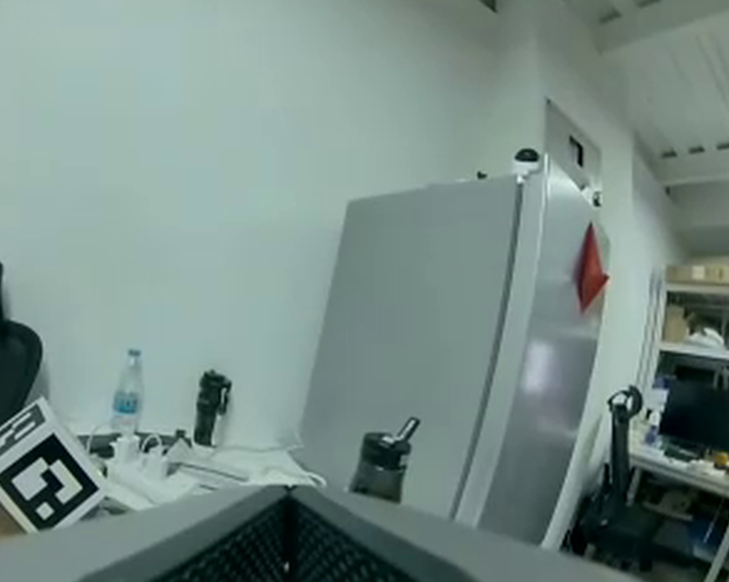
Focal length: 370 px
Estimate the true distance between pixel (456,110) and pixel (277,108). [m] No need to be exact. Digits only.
0.75

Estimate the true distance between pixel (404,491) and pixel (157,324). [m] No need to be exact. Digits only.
0.71

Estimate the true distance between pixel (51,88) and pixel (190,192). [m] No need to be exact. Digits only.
0.47

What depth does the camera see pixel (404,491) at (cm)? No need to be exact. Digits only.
71

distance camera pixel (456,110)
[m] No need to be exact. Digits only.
1.42

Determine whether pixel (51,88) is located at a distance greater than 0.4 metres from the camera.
Yes

